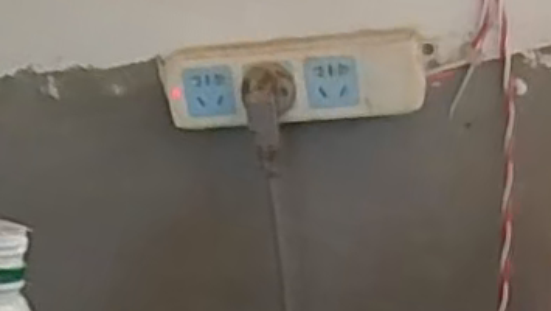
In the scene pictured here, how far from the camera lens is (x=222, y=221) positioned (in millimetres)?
711

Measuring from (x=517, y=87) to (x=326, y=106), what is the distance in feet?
0.418

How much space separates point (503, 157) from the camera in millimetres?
611

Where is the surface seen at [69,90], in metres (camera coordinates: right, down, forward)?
(-0.150, -0.047, 0.681)

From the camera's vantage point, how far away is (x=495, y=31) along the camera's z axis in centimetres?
60.2

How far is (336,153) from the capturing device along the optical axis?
2.111 feet

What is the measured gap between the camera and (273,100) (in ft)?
1.944

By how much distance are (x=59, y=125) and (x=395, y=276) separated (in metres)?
0.268

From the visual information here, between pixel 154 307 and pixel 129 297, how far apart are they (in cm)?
2.0

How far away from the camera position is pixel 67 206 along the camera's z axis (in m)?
0.708

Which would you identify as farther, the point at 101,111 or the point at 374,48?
the point at 101,111

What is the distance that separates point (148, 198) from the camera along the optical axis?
70.8 cm

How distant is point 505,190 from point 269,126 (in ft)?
0.537

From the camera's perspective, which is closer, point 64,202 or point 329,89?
point 329,89

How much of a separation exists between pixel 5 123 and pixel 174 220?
0.477 ft

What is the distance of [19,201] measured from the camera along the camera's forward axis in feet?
2.335

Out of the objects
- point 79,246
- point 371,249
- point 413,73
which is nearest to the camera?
point 413,73

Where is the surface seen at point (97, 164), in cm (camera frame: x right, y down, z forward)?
(-13.2, 0.6, 69.7)

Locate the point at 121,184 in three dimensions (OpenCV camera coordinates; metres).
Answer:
(-0.115, 0.021, 0.703)

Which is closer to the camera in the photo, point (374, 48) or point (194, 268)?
point (374, 48)

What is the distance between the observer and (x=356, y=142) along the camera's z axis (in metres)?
0.638

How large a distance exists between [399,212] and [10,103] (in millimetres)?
301

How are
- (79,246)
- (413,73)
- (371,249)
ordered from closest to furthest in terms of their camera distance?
(413,73) < (371,249) < (79,246)
